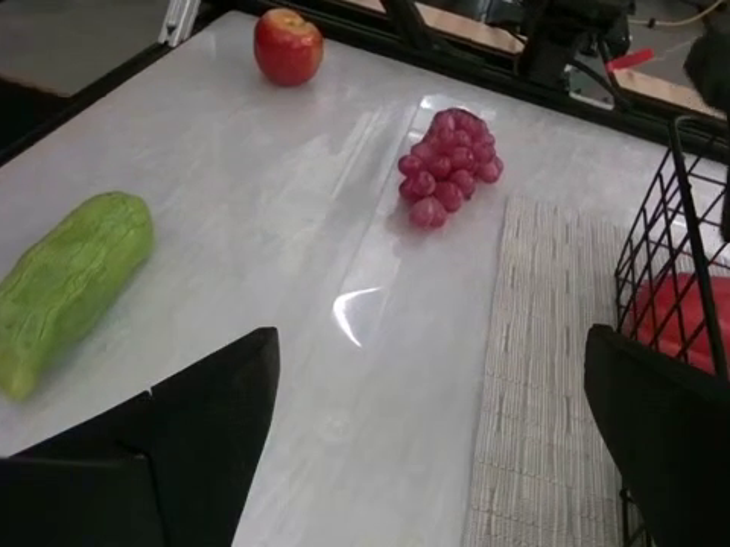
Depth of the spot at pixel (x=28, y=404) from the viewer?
It's about 0.254 m away.

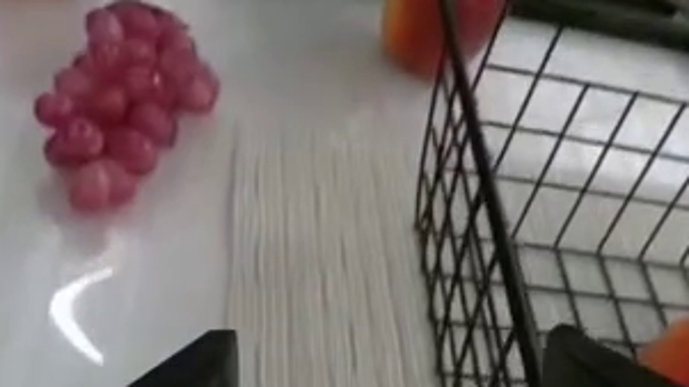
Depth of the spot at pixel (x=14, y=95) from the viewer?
It's about 0.385 m away.

